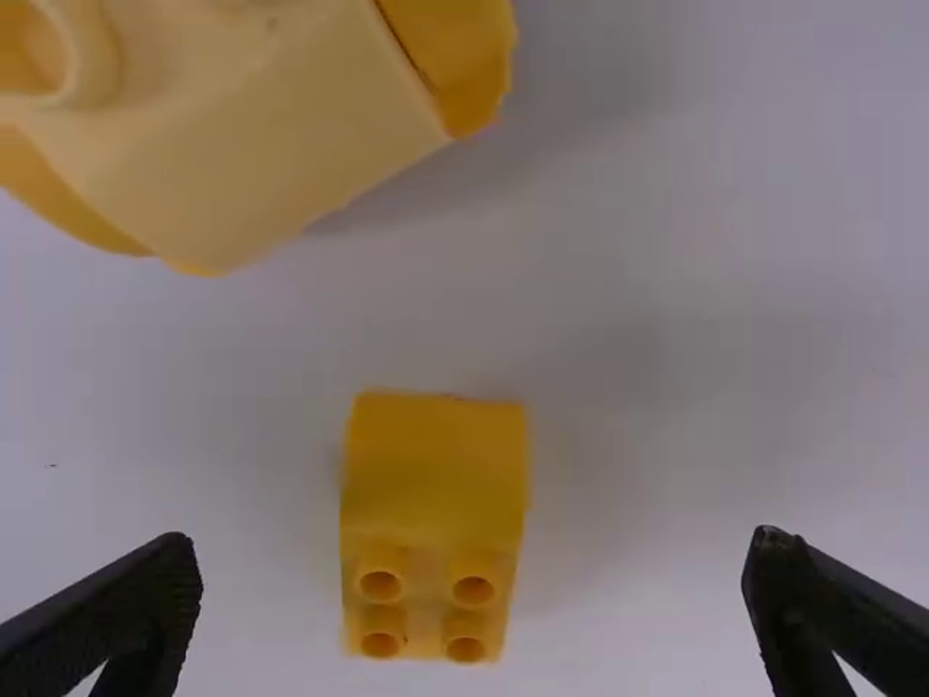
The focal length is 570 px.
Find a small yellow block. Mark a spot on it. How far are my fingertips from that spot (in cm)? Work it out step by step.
Where the fingertips would meet: at (470, 564), depth ~ 9.5 cm
Small yellow block: at (433, 508), depth ~ 9.1 cm
Ahead = object depth - fingertip depth = 9.1 - 9.5 = -0.4 cm
Right of the fingertips ~ -0.6 cm
Down from the fingertips ~ -1.0 cm
Distance = sqrt(ahead**2 + right**2 + down**2) = sqrt((-0.4)**2 + (-0.6)**2 + (-1.0)**2) = 1.2 cm
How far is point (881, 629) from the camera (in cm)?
6.4
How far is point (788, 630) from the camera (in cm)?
8.2
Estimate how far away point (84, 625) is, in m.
0.07
